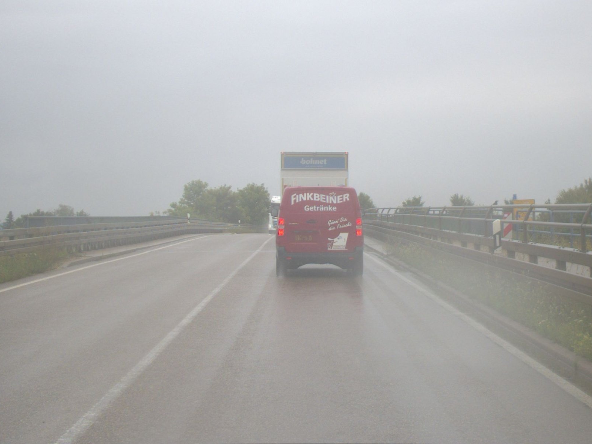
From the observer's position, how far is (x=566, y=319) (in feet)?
49.3

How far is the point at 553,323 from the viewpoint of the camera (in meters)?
13.7

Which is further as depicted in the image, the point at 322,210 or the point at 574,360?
the point at 322,210

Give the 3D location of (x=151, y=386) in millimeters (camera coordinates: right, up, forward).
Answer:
(-1188, -1343, 10470)

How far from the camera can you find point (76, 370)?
1148 centimetres

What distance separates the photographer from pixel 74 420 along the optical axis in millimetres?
8972

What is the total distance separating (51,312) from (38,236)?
13.5m

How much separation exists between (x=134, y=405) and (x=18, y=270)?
52.9 ft

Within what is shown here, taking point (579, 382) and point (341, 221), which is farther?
point (341, 221)

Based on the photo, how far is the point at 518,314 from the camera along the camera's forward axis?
52.7ft

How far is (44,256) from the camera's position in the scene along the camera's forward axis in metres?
29.0

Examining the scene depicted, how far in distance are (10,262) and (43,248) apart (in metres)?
1.37

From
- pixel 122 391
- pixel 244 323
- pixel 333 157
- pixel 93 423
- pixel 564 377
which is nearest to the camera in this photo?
pixel 93 423

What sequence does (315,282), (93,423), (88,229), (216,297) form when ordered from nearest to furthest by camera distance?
(93,423) → (216,297) → (315,282) → (88,229)

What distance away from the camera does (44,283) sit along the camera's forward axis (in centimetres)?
2377

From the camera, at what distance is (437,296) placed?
20.7 m

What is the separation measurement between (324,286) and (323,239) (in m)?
0.96

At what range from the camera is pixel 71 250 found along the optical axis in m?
31.3

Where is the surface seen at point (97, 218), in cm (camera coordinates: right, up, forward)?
(-679, 13, 4344)

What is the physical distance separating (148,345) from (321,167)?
33.7 m

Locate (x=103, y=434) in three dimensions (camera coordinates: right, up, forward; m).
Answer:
(-1.27, -1.38, 8.34)

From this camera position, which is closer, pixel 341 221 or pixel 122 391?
pixel 122 391

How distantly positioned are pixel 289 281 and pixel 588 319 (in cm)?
1182
